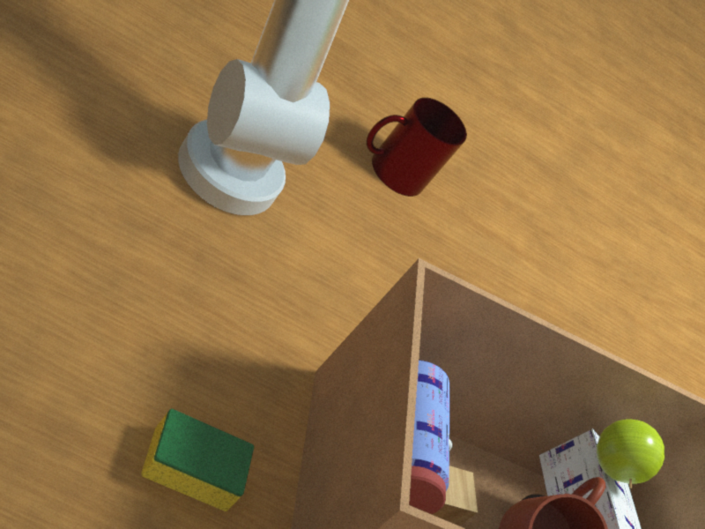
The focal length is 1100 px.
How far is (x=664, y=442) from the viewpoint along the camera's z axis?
50.13 inches

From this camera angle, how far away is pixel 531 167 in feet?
5.813

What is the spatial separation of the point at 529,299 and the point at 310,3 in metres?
0.559

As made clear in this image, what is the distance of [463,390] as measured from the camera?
124.2 centimetres

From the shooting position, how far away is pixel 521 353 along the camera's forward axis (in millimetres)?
1191

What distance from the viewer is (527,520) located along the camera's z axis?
103.0cm

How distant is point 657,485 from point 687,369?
0.434 meters

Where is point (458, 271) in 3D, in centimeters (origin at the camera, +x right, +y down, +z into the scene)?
(14.6, 0.9, 150.8)

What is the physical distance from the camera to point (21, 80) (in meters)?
1.297

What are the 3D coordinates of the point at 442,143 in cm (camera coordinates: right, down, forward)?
(12.1, -16.3, 147.6)

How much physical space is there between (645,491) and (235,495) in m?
0.501

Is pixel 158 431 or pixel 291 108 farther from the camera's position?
pixel 291 108

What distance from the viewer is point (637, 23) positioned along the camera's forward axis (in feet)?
7.729

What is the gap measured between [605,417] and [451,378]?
185mm

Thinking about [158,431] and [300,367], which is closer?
[158,431]

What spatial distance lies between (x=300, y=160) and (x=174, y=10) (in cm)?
36.9

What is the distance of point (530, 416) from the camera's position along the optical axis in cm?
126.4

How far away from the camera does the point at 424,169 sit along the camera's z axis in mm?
1511

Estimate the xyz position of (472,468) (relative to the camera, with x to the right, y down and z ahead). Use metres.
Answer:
(0.141, 0.239, 1.288)

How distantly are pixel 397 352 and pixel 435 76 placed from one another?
0.837 metres
